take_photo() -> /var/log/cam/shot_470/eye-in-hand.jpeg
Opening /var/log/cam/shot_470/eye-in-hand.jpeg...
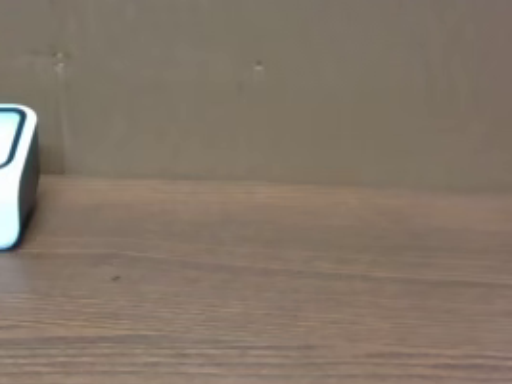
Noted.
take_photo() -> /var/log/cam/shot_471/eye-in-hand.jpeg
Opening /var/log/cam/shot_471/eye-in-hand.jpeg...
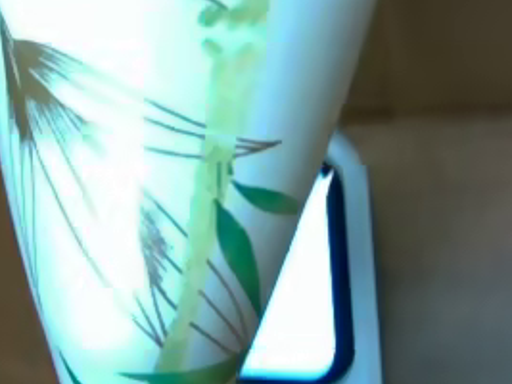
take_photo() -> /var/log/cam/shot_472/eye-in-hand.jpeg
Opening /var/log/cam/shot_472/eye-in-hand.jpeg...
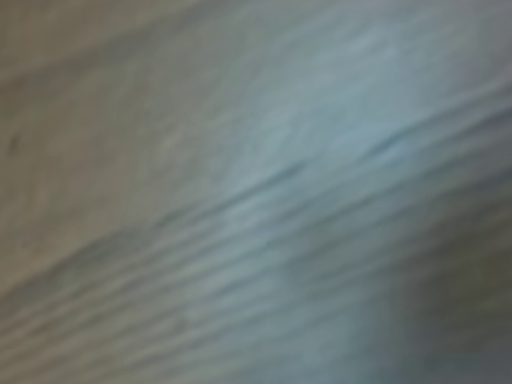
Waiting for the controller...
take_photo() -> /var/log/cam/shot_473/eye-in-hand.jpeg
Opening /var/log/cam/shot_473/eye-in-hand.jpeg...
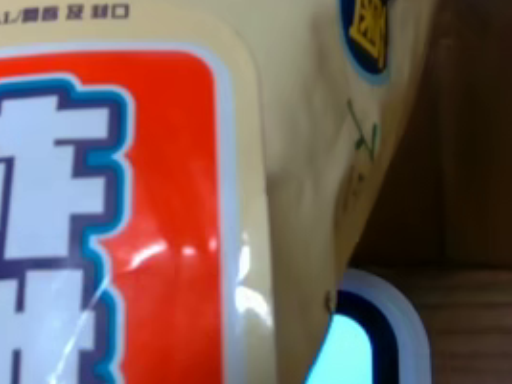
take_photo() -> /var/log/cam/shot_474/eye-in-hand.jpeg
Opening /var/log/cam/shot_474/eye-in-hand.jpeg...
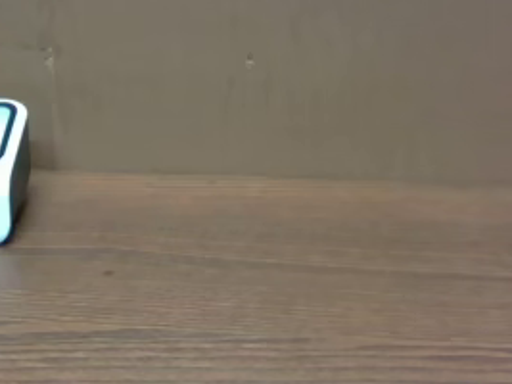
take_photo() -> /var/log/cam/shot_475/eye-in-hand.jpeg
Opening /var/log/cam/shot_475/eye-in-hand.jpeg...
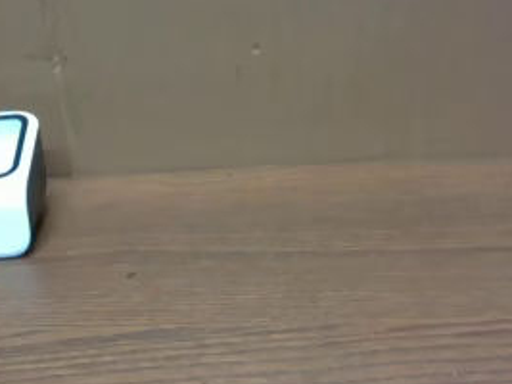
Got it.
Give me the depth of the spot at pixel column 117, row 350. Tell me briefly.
38.5 cm from the camera.
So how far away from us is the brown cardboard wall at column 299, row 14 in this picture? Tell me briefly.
Roughly 58.1 cm from the viewpoint.
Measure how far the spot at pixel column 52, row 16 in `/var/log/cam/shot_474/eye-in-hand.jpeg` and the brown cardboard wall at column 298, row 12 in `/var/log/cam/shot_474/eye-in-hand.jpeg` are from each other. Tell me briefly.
Straight line: 22.8 cm.
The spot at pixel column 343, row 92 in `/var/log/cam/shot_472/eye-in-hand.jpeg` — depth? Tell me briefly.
28.9 cm, roughly.
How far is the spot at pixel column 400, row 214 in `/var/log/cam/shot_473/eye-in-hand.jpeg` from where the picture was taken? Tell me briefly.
Close to 25.7 cm.
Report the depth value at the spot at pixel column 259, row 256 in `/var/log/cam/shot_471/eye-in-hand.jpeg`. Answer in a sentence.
It's about 6.6 cm away.
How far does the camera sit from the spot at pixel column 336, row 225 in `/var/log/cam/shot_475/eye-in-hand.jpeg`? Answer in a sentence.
It's about 52.2 cm away.
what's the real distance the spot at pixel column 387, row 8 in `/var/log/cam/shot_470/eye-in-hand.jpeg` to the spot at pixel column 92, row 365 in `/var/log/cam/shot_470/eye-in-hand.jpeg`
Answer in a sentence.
It's about 40.4 cm.
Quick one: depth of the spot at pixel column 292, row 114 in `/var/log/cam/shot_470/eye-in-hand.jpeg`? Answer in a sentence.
I'd say 61.9 cm.
